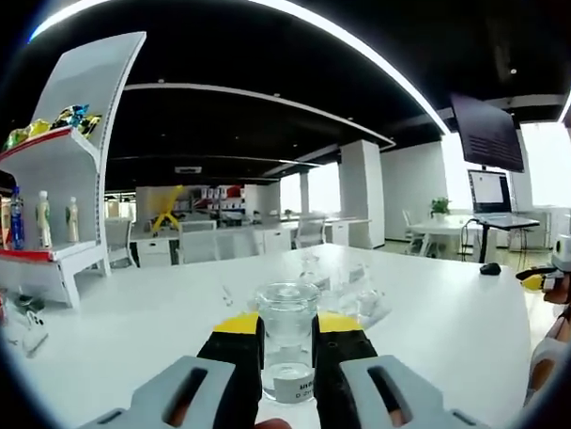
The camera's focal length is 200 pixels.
which one is more distant pixel (276, 122) or pixel (228, 271) pixel (276, 122)
what is distance between pixel (412, 116) and pixel (184, 171)
Answer in m. Leave out the unit. 6.00
How far back from the lens is pixel (311, 245) (m)? Leave out the unit. 2.84
Between pixel (311, 245) and pixel (228, 271), what's the distance (m)? Leave out the unit. 2.13
Could you work out the distance between pixel (373, 196) and pixel (369, 292) (m)? Leave out the unit. 4.35
Which one is closer to the lens, pixel (184, 171) or pixel (369, 292), in this image? pixel (369, 292)
